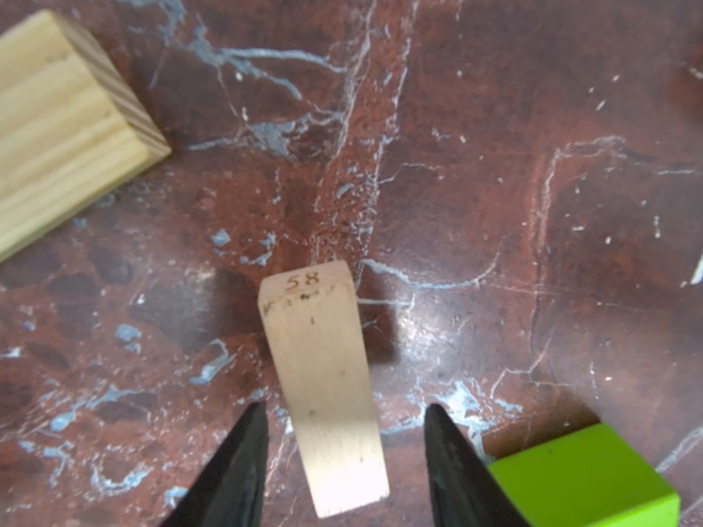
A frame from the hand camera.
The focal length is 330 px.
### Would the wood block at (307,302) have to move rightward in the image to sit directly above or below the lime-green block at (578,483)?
yes

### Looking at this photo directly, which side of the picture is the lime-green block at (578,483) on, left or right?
right

